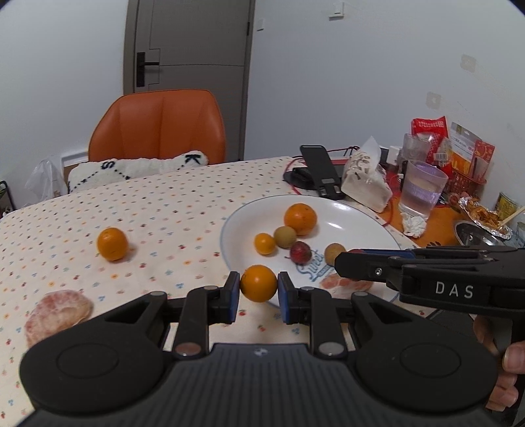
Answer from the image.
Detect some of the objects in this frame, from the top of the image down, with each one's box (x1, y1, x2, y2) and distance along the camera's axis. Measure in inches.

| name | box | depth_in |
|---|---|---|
| orange leather chair | [88, 90, 226, 164] | 28.3 |
| red snack bag | [411, 116, 448, 165] | 19.4 |
| clear plastic cup | [401, 134, 431, 161] | 19.6 |
| white tissue pack | [341, 136, 392, 213] | 15.2 |
| clear plastic cup | [399, 161, 448, 219] | 14.1 |
| white plate | [220, 195, 400, 301] | 12.6 |
| crumpled white tissue | [401, 213, 427, 238] | 13.7 |
| brown round fruit | [273, 226, 297, 248] | 11.1 |
| dark red fruit | [290, 241, 312, 265] | 10.2 |
| brown round fruit | [324, 243, 346, 266] | 10.3 |
| peeled pomelo segment | [320, 273, 373, 299] | 8.6 |

